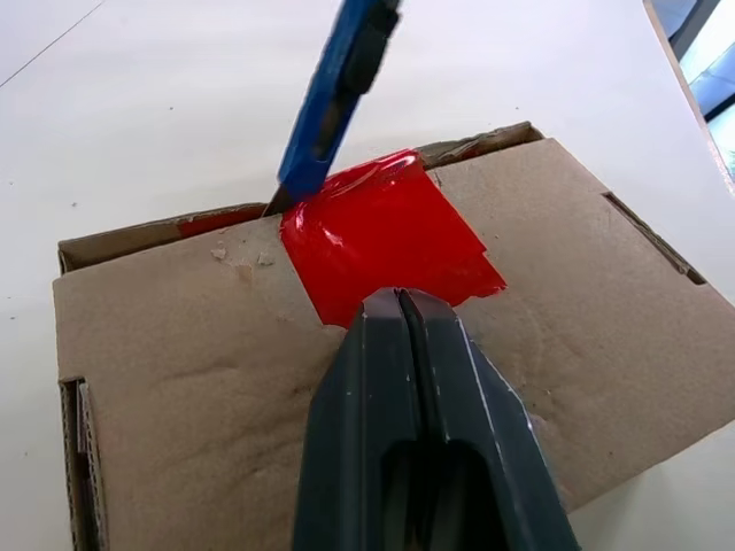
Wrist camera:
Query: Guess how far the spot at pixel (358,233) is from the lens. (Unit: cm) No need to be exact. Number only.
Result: 12
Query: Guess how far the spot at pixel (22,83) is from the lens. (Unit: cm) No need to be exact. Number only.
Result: 25
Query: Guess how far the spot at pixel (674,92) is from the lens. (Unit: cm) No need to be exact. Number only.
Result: 28
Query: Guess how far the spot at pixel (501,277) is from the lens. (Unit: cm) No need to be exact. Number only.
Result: 11
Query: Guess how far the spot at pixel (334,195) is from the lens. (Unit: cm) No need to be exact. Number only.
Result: 13
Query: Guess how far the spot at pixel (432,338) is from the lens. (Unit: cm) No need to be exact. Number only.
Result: 7
